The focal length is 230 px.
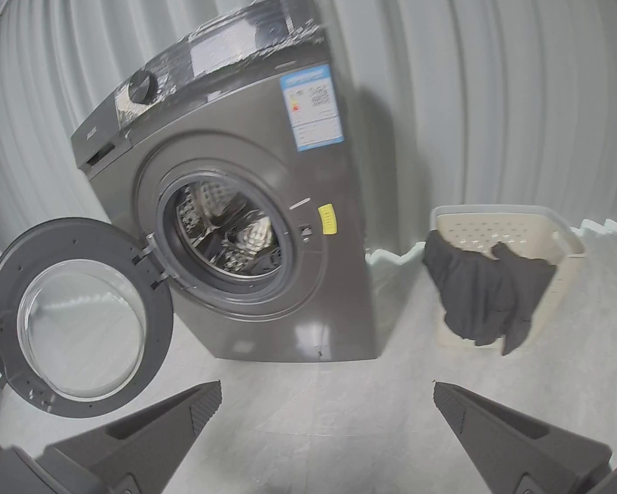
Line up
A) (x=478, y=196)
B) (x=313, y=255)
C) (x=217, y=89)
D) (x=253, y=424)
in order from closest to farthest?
(x=217, y=89)
(x=313, y=255)
(x=253, y=424)
(x=478, y=196)

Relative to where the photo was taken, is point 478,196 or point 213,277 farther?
point 478,196

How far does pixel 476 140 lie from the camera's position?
722 millimetres

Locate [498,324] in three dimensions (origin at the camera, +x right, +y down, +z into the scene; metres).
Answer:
(0.434, 0.169, 0.401)

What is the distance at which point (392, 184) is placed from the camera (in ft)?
2.762

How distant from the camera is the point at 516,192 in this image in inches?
30.33

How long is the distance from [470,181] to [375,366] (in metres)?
0.833

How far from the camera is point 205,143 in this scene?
1.170ft

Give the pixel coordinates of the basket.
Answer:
(549,237)

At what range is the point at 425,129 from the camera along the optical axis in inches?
30.25

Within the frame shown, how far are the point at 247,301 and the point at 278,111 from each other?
425mm

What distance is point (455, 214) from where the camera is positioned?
59.6cm

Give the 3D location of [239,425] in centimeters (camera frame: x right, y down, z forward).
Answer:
(-21.7, 52.7, 54.8)

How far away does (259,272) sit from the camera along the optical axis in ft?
2.020

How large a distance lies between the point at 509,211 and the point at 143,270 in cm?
99.6

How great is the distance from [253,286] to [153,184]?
33.3 cm

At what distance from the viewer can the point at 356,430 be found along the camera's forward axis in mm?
468

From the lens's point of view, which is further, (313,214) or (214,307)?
(214,307)
